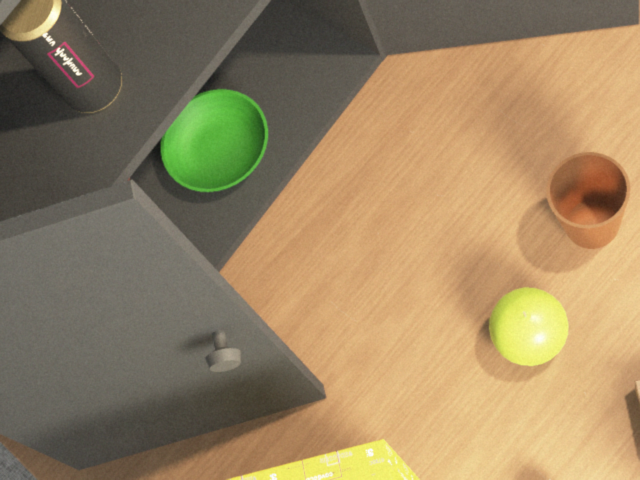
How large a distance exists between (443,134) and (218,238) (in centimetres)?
24.8

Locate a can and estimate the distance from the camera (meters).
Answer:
(64, 53), 1.017 meters

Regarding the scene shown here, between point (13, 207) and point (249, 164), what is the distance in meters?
0.30

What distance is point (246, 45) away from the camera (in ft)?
4.55

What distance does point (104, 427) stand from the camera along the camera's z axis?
1170mm

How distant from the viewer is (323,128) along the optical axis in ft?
4.37

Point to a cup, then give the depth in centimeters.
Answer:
[589,198], 124.7 centimeters

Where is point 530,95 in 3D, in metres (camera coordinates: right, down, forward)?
(0.209, -0.144, 1.306)

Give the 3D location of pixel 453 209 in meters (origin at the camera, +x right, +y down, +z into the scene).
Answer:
(0.130, -0.030, 1.282)

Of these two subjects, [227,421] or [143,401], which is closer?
[143,401]

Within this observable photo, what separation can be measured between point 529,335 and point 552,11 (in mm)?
332

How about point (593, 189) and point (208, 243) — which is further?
point (208, 243)

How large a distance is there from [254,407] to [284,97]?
0.33m

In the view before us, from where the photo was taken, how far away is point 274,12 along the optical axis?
1.39 m

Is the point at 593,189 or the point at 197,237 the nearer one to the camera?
the point at 593,189

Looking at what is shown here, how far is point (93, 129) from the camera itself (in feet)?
3.61

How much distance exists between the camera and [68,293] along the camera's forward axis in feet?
2.91

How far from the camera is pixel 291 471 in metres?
1.02

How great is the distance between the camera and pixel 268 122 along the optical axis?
134.8 cm
